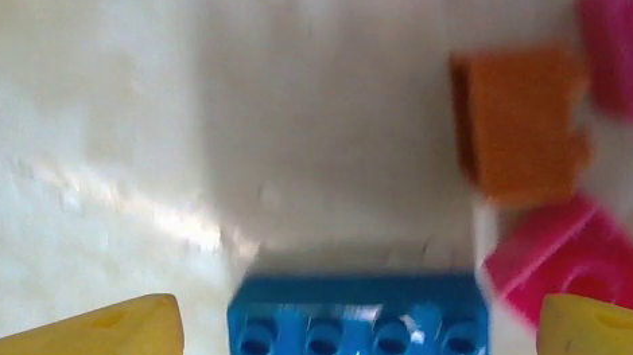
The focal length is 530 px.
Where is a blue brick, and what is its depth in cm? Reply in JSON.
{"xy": [357, 347], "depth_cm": 12.8}
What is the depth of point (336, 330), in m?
0.126
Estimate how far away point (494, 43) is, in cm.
13.4
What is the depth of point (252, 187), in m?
0.142
